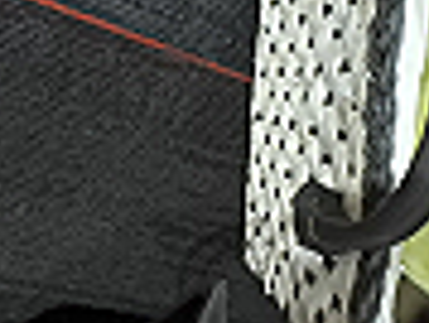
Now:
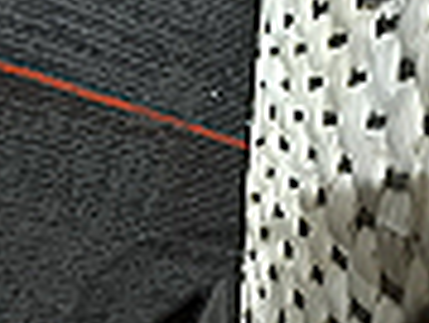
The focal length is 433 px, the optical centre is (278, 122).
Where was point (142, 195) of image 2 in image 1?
[171, 113]
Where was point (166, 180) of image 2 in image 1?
[189, 104]
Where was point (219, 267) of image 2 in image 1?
[229, 172]
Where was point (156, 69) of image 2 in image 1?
[183, 19]
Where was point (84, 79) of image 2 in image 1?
[130, 24]
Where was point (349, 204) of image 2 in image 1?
[320, 95]
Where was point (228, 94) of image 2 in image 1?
[236, 38]
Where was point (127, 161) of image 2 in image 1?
[162, 88]
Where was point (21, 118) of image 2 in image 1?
[87, 52]
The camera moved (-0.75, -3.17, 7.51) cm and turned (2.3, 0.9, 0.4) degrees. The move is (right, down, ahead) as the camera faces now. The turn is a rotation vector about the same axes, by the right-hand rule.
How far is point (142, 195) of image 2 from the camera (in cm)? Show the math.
Same point in image 1: (171, 113)
Lens distortion: small
Without the rotation = (171, 113) rotated by (-2.3, -0.9, -0.4) degrees = (164, 131)
Disparity in y = 131 − 195 = -64 px
Pixels from centre = 131 − 122 = 9 px
Depth = (focal length × move down − pixels from centre × move ahead) ÷ disparity = (433 × (-3.17) − 9 × 7.51) ÷ (-64) = (-1372.61 − 67.59) ÷ (-64) = -1440.2 ÷ (-64) = 22.5 cm
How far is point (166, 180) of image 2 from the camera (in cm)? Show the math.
Same point in image 1: (189, 104)
Lens distortion: small
Without the rotation = (189, 104) rotated by (-2.3, -0.9, -0.4) degrees = (182, 122)
Disparity in y = 122 − 180 = -58 px
Pixels from centre = 122 − 122 = 0 px
Depth = (focal length × move down − pixels from centre × move ahead) ÷ disparity = (433 × (-3.17) − 0 × 7.51) ÷ (-58) = (-1372.61 − 0) ÷ (-58) = -1372.61 ÷ (-58) = 23.7 cm
